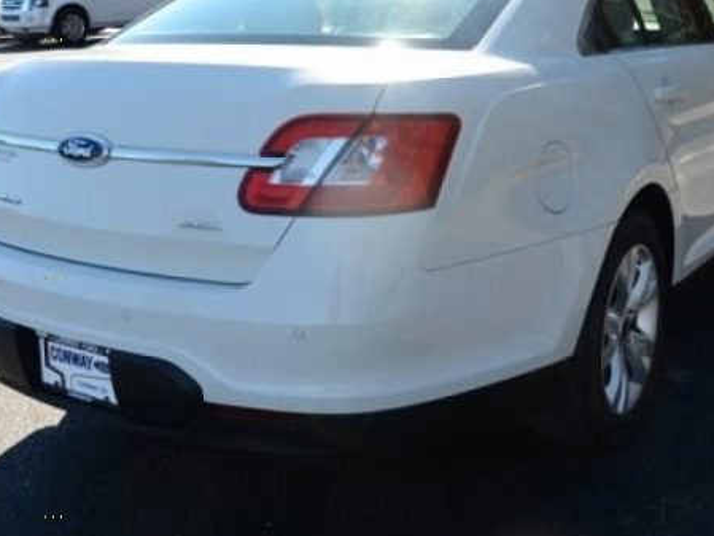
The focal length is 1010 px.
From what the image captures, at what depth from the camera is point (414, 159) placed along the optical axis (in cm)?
238

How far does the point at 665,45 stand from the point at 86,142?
86.9 inches

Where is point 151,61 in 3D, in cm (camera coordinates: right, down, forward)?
(-55, -56, 270)

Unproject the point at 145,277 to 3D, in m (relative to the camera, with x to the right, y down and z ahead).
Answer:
(-0.53, 0.02, 2.54)

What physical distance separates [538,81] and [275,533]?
144cm

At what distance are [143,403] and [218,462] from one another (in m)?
0.76

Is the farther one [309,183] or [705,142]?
[705,142]

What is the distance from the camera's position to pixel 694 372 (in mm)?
3872

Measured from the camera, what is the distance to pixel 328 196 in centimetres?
233

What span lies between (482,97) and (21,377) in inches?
58.2

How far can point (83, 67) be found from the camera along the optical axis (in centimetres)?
278

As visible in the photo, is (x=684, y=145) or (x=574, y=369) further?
(x=684, y=145)

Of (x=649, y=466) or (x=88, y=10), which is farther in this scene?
(x=88, y=10)

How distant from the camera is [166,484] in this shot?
3.16 metres

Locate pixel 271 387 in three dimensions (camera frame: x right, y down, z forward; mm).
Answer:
(-201, 277, 2397)

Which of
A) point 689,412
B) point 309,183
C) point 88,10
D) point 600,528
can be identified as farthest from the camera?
point 88,10

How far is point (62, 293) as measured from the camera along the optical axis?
8.69 ft

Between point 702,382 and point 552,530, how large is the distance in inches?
48.2

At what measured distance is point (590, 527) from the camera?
9.38 feet

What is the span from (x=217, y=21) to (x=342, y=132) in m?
1.11

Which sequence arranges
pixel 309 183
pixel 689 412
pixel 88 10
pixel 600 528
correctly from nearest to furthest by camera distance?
1. pixel 309 183
2. pixel 600 528
3. pixel 689 412
4. pixel 88 10

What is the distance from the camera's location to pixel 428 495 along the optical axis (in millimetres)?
3055

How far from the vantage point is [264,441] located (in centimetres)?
247
